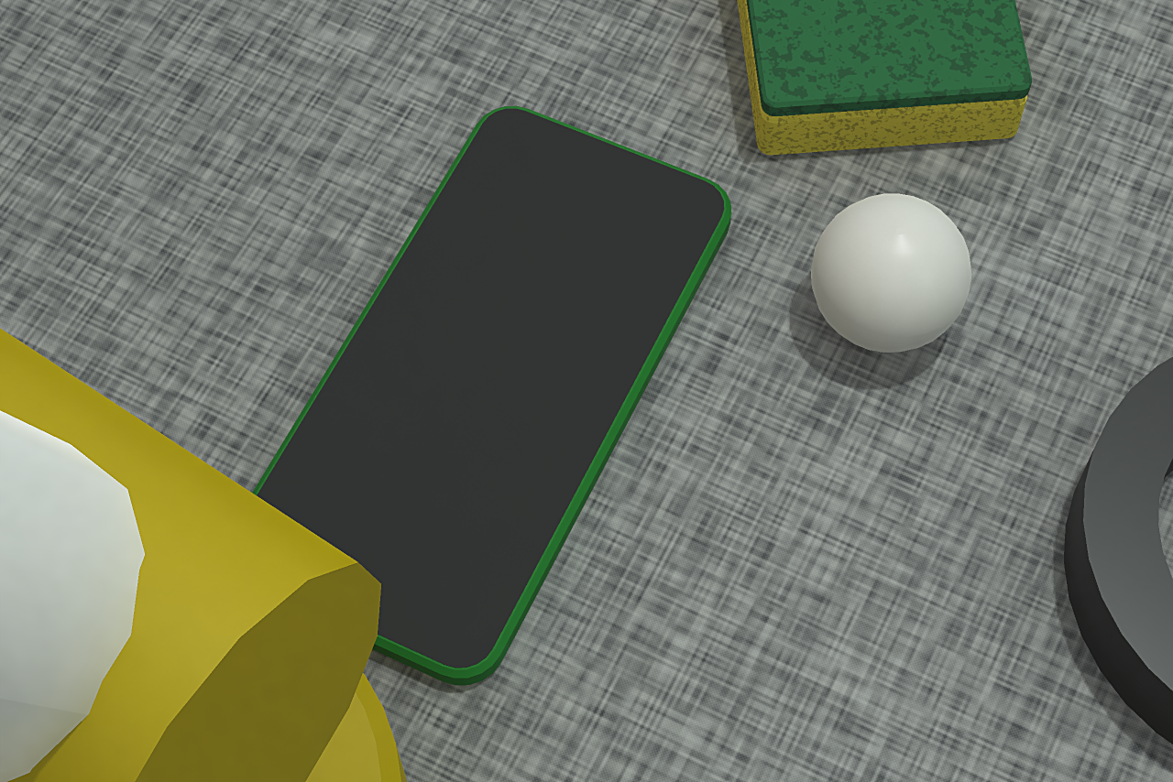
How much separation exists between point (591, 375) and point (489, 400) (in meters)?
0.026

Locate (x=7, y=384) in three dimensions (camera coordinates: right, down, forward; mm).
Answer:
(-96, -1, 346)

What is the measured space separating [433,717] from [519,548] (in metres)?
0.045

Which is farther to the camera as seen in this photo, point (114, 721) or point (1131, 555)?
point (1131, 555)

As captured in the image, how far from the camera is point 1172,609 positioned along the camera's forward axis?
18.72 inches

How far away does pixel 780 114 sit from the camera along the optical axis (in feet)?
1.788

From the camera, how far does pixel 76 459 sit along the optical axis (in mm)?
324

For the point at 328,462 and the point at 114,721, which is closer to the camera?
the point at 114,721

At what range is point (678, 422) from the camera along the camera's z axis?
0.526 meters

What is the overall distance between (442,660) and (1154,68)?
25.9cm

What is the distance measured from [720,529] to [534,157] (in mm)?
115

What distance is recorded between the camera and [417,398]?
521mm

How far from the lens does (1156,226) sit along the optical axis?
55.2 cm

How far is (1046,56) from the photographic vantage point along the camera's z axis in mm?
578

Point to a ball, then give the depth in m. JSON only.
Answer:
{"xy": [891, 273], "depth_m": 0.503}

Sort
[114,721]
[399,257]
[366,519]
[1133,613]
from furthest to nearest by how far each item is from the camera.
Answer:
[399,257], [366,519], [1133,613], [114,721]

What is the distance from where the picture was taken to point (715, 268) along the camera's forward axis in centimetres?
54.7

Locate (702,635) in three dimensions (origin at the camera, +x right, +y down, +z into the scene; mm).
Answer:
(28, 59, 500)
